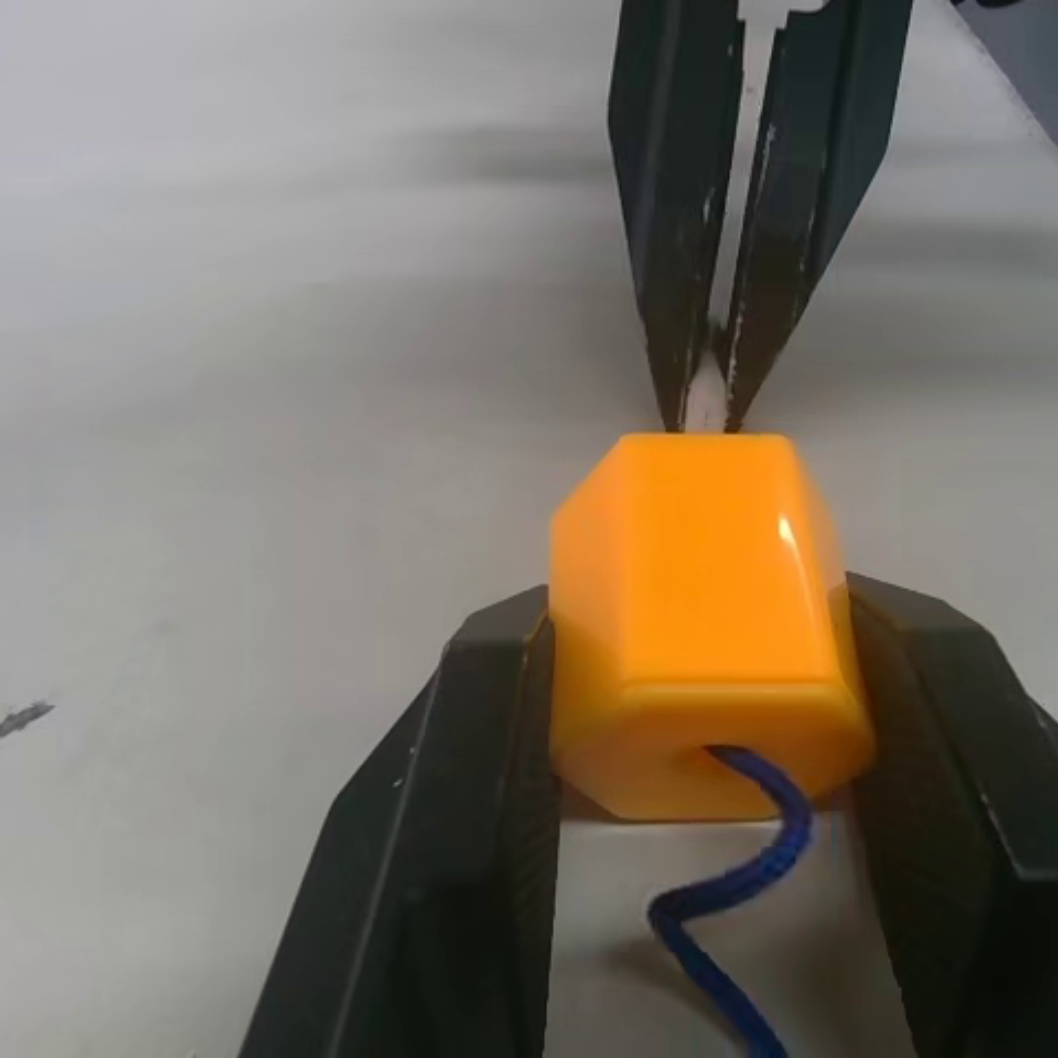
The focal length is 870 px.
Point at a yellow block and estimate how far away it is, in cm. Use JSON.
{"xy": [708, 629], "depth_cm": 7.6}
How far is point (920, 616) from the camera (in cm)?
8.0
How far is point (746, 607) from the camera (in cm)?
7.8
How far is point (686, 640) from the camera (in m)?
0.08
